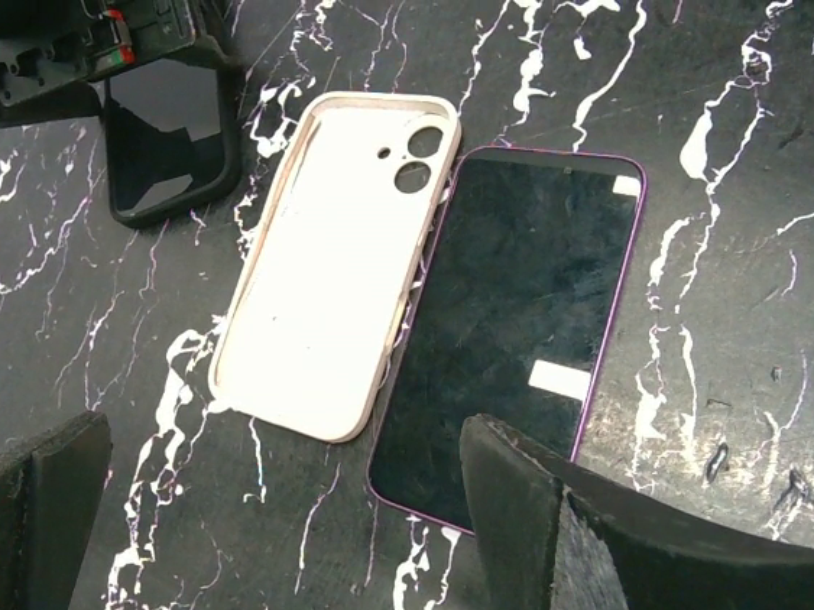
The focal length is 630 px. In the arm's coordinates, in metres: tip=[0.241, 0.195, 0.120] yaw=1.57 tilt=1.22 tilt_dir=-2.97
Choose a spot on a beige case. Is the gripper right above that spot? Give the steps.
Beige case: at (320, 297)
Going straight down, the gripper lands at: (406, 471)
Error right in the picture ≈ -0.034 m
Error up in the picture ≈ 0.076 m
Picture right, in the arm's axes = (cos(yaw), sin(yaw)) = (cos(1.57), sin(1.57)) = (0.001, 1.000)
Picture up, in the arm's axes = (-sin(yaw), cos(yaw)) = (-1.000, 0.001)
Move = error right * picture right + error up * picture up = -0.034 * (0.001, 1.000) + 0.076 * (-1.000, 0.001) = (-0.076, -0.034) m
Goal = tip + move = (0.241, 0.195) + (-0.076, -0.034) = (0.165, 0.161) m
Length of the move = sqrt((-0.076)^2 + (-0.034)^2) = 0.083 m
Lined up (within 0.02 m)? 0.083 >= 0.02, so no
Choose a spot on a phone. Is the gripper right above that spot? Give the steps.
Phone: at (515, 299)
Going straight down, the gripper lands at: (406, 471)
Error right in the picture ≈ 0.046 m
Error up in the picture ≈ 0.061 m
Picture right, in the arm's axes = (cos(yaw), sin(yaw)) = (cos(1.57), sin(1.57)) = (0.001, 1.000)
Picture up, in the arm's axes = (-sin(yaw), cos(yaw)) = (-1.000, 0.001)
Move = error right * picture right + error up * picture up = 0.046 * (0.001, 1.000) + 0.061 * (-1.000, 0.001) = (-0.061, 0.046) m
Goal = tip + move = (0.241, 0.195) + (-0.061, 0.046) = (0.180, 0.241) m
Length of the move = sqrt((-0.061)^2 + 0.046^2) = 0.076 m
Lined up (within 0.02 m)? 0.076 >= 0.02, so no
